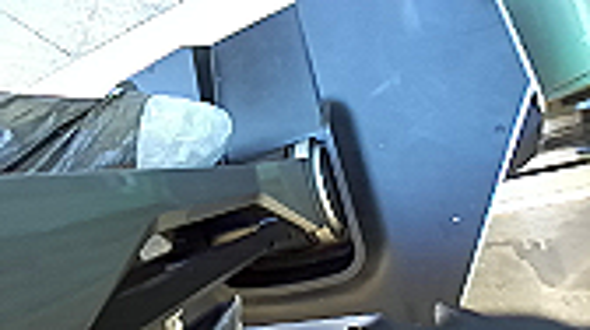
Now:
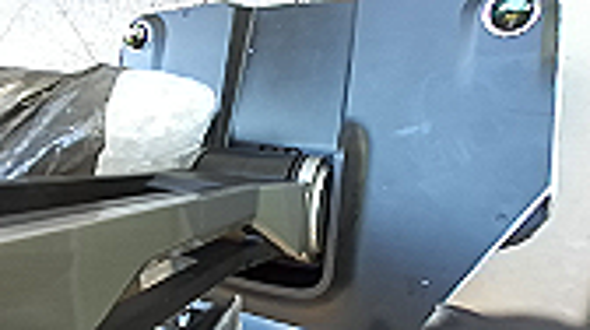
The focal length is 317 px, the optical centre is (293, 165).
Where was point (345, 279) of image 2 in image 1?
[378, 244]
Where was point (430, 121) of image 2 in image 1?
[397, 72]
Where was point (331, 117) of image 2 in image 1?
[309, 107]
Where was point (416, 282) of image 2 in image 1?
[448, 221]
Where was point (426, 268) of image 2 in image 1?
[452, 205]
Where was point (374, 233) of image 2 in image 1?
[387, 192]
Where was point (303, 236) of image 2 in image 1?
[318, 210]
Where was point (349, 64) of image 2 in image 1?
[308, 55]
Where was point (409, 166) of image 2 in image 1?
[395, 119]
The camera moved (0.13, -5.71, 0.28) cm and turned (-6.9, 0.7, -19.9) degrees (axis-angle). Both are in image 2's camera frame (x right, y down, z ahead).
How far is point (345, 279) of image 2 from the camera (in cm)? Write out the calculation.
Same point in image 1: (378, 244)
Lens distortion: small
Without the rotation = (378, 244) rotated by (6.9, -0.7, 19.9) degrees = (347, 228)
Shift in y = 228 - 279 = -51 px
Pixels from centre = 228 - 165 = 63 px
Depth = (focal length * move down - pixels from centre * move ahead) / shift = (317 * (-5.71) - 63 * 0.28) / (-51) = (-1810.07 - 17.64) / (-51) = -1827.71 / (-51) = 35.8 cm
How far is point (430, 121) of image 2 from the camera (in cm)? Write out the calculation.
Same point in image 1: (397, 72)
Lens distortion: small
Without the rotation = (397, 72) rotated by (6.9, -0.7, 19.9) degrees = (429, 73)
Shift in y = 73 - 121 = -48 px
Pixels from centre = 73 - 165 = -92 px
Depth = (focal length * move down - pixels from centre * move ahead) / shift = (317 * (-5.71) - (-92) * 0.28) / (-48) = (-1810.07 - (-25.76)) / (-48) = -1784.31 / (-48) = 37.2 cm
